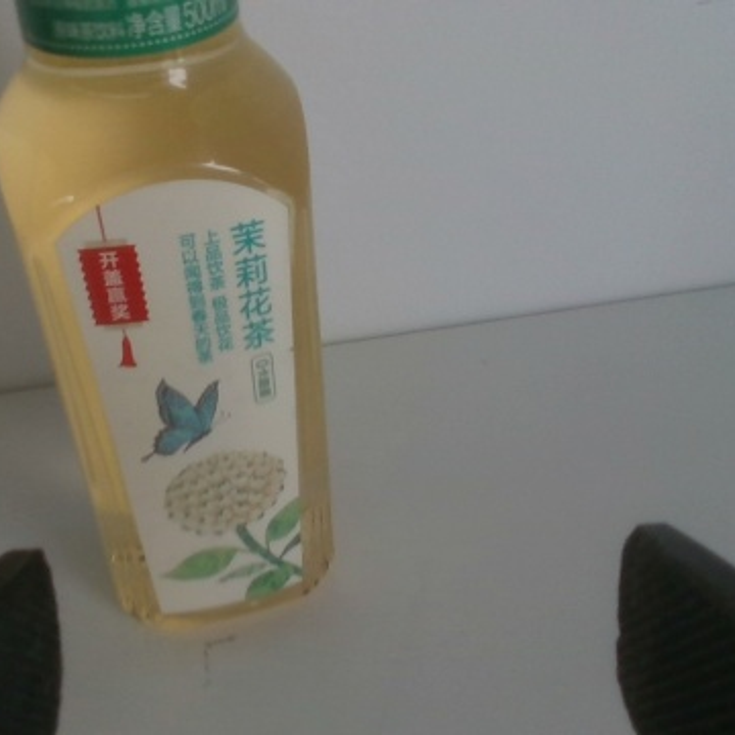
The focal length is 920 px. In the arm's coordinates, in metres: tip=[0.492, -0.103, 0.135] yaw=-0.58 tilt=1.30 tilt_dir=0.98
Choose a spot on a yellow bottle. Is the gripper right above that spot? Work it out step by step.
Yellow bottle: at (184, 350)
Going straight down, the gripper lands: below the picture
Error right in the picture ≈ -0.032 m
Error up in the picture ≈ 0.093 m
Picture right, in the arm's axes = (cos(yaw), sin(yaw)) = (cos(-0.58), sin(-0.58)) = (0.836, -0.548)
Picture up, in the arm's axes = (-sin(yaw), cos(yaw)) = (0.548, 0.836)
Move = error right · picture right + error up · picture up = -0.032 · (0.836, -0.548) + 0.093 · (0.548, 0.836) = (0.024, 0.095) m
Goal = tip + move = (0.492, -0.103) + (0.024, 0.095) = (0.516, -0.008) m
Distance to move = √(0.024² + 0.095²) = 0.098 m
Lined up (within 0.02 m)? 0.098 ≥ 0.02, so no
